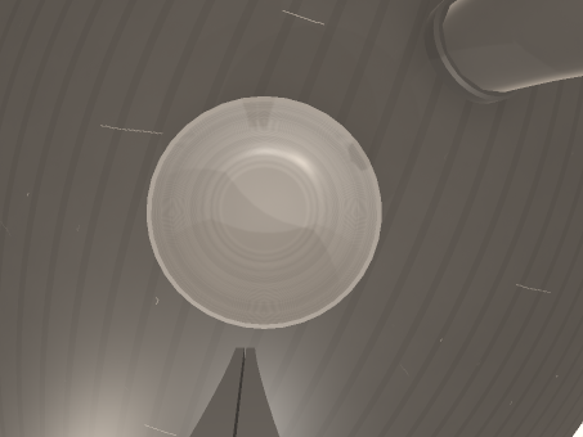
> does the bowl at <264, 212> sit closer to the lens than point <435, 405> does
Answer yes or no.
Yes.
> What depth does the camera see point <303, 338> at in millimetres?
265
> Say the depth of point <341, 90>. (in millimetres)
240
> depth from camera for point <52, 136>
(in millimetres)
229
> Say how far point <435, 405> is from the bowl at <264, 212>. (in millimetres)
241
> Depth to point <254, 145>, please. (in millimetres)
233
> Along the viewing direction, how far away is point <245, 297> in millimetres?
231
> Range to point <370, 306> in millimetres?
265
